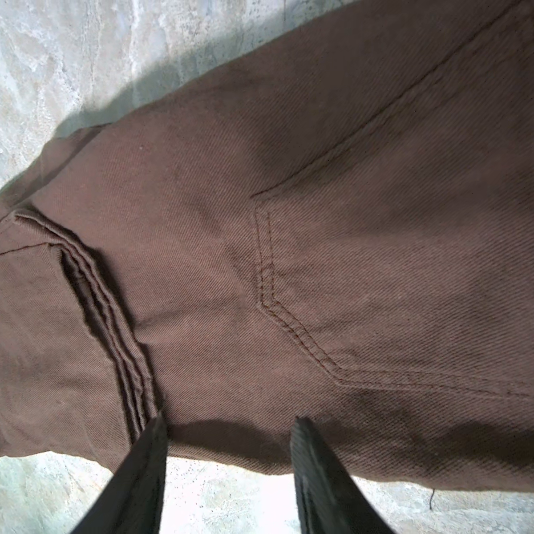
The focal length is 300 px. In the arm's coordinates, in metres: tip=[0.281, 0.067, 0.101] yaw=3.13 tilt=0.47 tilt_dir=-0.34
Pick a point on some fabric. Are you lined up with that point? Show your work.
Fabric: at (345, 240)
Going straight down, the gripper lands at: (287, 319)
Gap right in the picture ~ 0.023 m
Gap up in the picture ~ 0.044 m
Picture right, in the arm's axes = (cos(yaw), sin(yaw)) = (cos(3.13), sin(3.13)) = (-1.000, 0.012)
Picture up, in the arm's axes = (-sin(yaw), cos(yaw)) = (-0.012, -1.000)
Move = gap right * picture right + gap up * picture up = 0.023 * (-1.000, 0.012) + 0.044 * (-0.012, -1.000) = (-0.024, -0.044) m
New position = tip + move = (0.281, 0.067) + (-0.024, -0.044) = (0.257, 0.023) m
Length of the move = sqrt((-0.024)**2 + (-0.044)**2) = 0.050 m
Lined up (within 0.02 m)? 0.050 >= 0.02, so no
